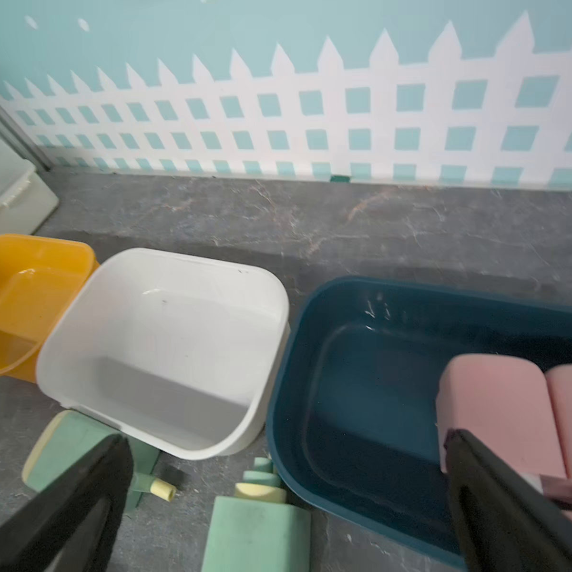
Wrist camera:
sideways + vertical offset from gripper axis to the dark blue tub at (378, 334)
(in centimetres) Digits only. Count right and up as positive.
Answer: [9.2, -10.3]
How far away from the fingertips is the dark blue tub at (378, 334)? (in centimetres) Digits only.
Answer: 24.3
